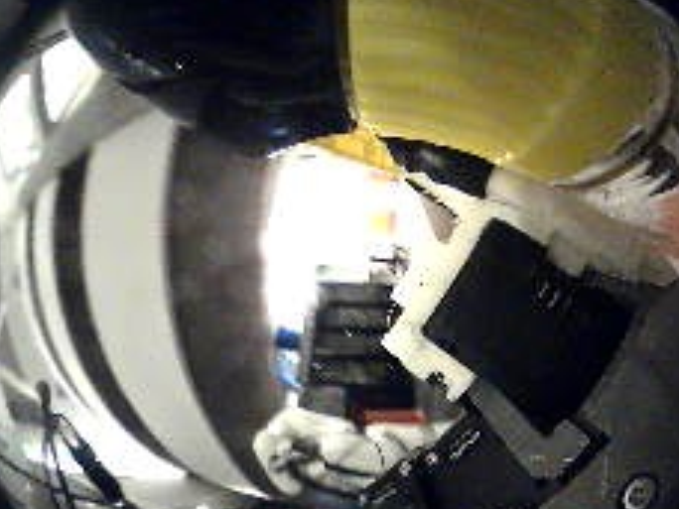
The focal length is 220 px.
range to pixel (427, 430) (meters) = 0.50
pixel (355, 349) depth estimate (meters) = 3.32
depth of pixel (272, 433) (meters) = 0.47
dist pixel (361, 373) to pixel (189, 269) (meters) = 2.75
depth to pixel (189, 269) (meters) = 1.73
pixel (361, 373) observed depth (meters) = 3.18
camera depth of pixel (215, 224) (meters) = 2.07
